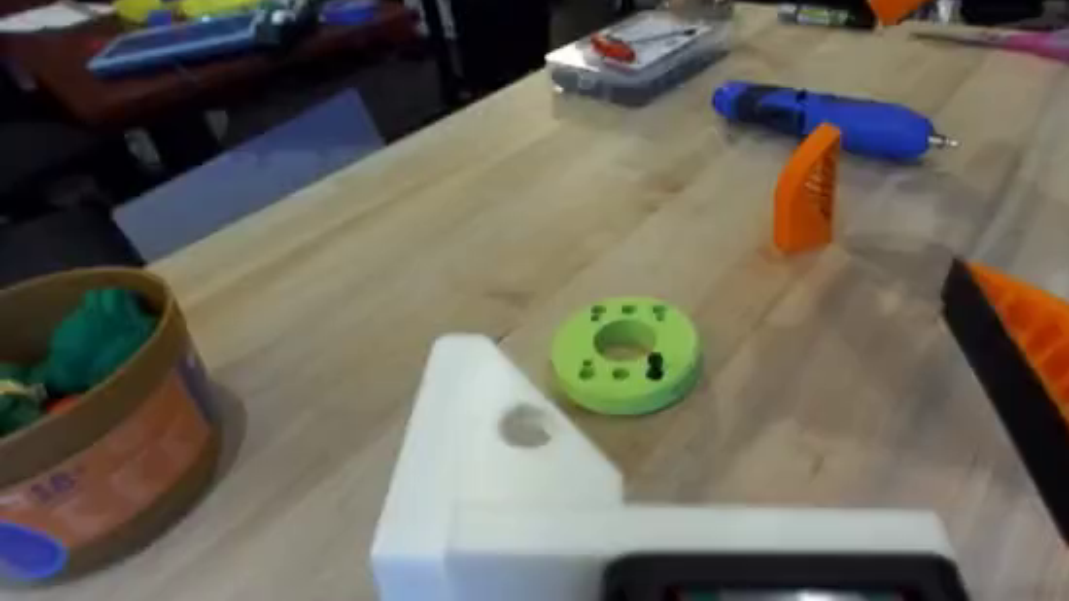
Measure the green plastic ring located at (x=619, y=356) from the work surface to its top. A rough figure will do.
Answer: Its top is 26 mm up.
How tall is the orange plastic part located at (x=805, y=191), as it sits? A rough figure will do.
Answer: It stands 84 mm high.
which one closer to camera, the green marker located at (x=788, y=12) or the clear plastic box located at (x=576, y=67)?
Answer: The clear plastic box, by the look of it.
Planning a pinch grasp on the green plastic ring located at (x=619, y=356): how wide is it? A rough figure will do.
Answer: Around 86 mm, I'd say.
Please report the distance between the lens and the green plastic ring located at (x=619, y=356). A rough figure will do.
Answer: I'd estimate 435 mm.
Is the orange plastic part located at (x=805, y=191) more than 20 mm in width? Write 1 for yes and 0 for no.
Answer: 1
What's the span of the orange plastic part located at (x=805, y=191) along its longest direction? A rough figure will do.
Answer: Approximately 84 mm.
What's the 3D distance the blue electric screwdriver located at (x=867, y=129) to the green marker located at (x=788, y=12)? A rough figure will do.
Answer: ~410 mm
